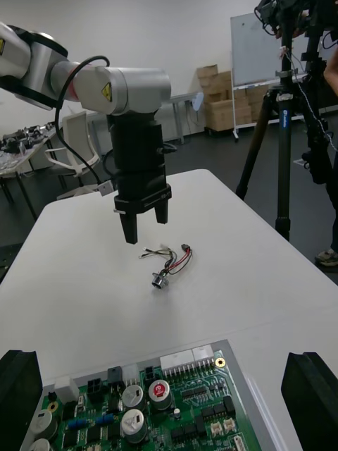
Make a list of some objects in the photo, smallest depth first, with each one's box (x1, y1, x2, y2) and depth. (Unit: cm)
green circuit board: [42, 351, 261, 451], 24.0 cm
wire harness connector: [139, 244, 193, 289], 63.1 cm
black tripod: [236, 16, 338, 240], 92.8 cm
white office chair: [45, 111, 100, 200], 289.3 cm
whiteboard: [230, 13, 308, 87], 406.4 cm
cardboard box: [196, 64, 218, 78], 477.3 cm
cardboard box: [205, 106, 252, 131], 485.6 cm

